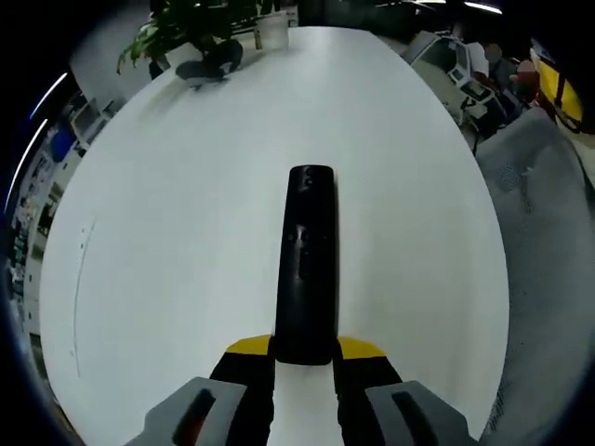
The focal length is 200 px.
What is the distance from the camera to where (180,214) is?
0.166 metres

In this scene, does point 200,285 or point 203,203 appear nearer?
point 200,285

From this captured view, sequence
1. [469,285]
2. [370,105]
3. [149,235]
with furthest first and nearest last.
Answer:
1. [370,105]
2. [149,235]
3. [469,285]

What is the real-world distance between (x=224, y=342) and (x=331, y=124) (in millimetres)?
242

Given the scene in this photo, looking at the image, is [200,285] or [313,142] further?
[313,142]

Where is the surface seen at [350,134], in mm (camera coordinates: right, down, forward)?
(49, -115, 195)

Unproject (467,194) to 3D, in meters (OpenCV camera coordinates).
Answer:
(0.180, -0.048, 0.164)

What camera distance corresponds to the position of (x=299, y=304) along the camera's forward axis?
0.114 metres

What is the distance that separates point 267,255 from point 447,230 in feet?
0.533

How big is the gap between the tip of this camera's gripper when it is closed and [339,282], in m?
0.035

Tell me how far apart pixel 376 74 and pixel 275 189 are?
0.337m

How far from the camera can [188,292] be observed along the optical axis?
0.139 metres

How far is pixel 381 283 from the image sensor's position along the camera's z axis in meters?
0.137

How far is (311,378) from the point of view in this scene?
0.114 meters

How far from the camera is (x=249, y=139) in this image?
0.649 ft

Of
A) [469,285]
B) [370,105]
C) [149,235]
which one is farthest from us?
[370,105]

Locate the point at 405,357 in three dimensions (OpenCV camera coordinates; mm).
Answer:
(75, 91, 115)

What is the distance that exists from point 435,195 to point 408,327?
5.04 inches

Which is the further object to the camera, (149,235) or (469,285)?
(149,235)

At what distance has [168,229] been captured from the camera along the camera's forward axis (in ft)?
0.528

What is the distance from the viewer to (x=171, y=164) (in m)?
0.194

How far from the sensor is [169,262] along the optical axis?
0.149m

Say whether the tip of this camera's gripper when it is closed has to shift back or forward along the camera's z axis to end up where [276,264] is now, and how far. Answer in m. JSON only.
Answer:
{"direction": "forward", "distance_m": 0.022}

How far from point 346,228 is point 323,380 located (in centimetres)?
11.8

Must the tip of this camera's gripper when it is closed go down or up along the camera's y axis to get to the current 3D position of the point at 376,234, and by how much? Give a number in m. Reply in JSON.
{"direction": "up", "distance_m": 0.053}

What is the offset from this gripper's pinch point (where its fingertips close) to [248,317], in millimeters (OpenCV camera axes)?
(-40, 8, 8)

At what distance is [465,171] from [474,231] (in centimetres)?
8.6
